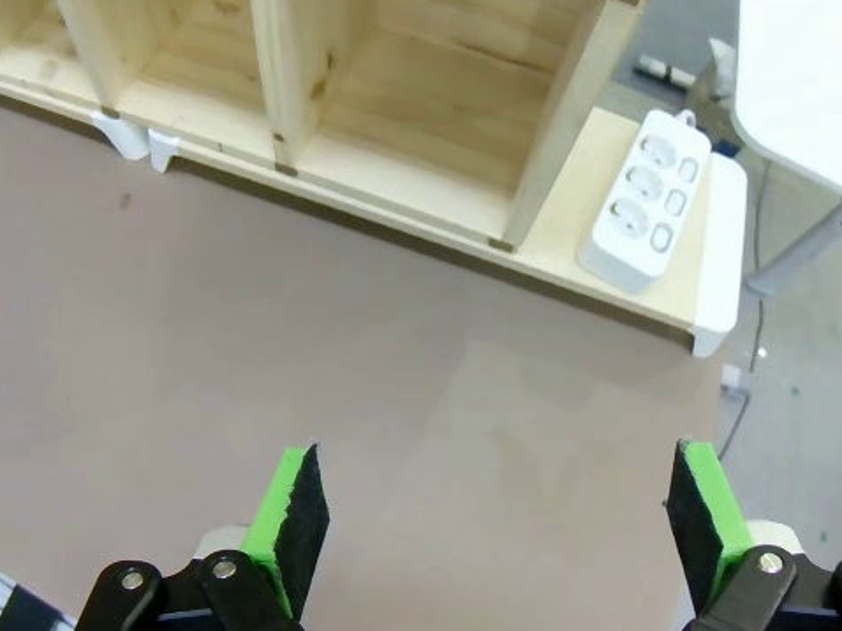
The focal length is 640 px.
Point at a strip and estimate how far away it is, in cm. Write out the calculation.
Pixel: (642, 201)
Edge pixels: (614, 182), (686, 215)
Size in the image = √((686 − 614)² + (215 − 182)²) = 79 px
Actual size ≈ 6.9 cm
Distance = focal length × actual size ÷ size in the image = 640 × 6.9 ÷ 79 = 55.9 cm
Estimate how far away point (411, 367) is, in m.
0.53
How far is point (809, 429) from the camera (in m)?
1.58
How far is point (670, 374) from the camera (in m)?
0.57
